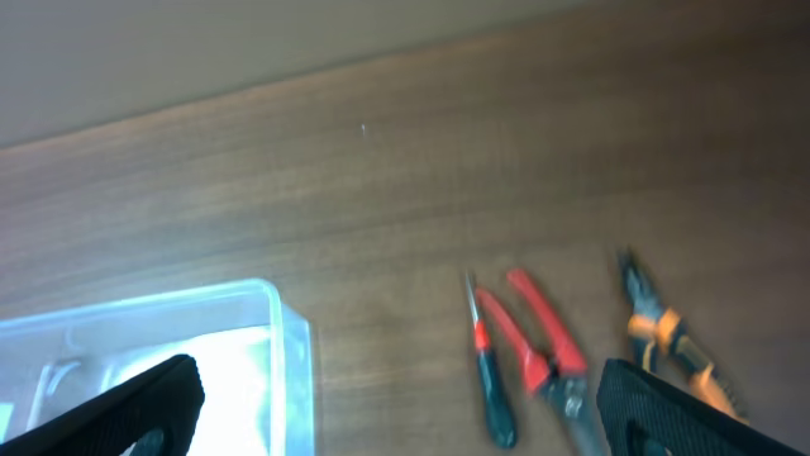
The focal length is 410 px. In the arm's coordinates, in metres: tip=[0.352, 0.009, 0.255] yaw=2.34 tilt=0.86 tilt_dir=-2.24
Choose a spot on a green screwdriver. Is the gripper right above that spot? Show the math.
Green screwdriver: at (501, 430)
Going straight down, the gripper lands at: (450, 400)
Error right in the picture ≈ 0.039 m
Error up in the picture ≈ -0.021 m
Picture right, in the arm's axes = (cos(yaw), sin(yaw)) = (cos(2.34), sin(2.34)) = (-0.696, 0.718)
Picture up, in the arm's axes = (-sin(yaw), cos(yaw)) = (-0.718, -0.696)
Move = error right × picture right + error up × picture up = 0.039 × (-0.696, 0.718) + (-0.021) × (-0.718, -0.696) = (-0.012, 0.043) m
Target = tip + move = (0.352, 0.009) + (-0.012, 0.043) = (0.340, 0.052) m
Length of the move = √((-0.012)² + 0.043²) = 0.045 m
Lined up (within 0.02 m)? 0.045 ≥ 0.02, so no
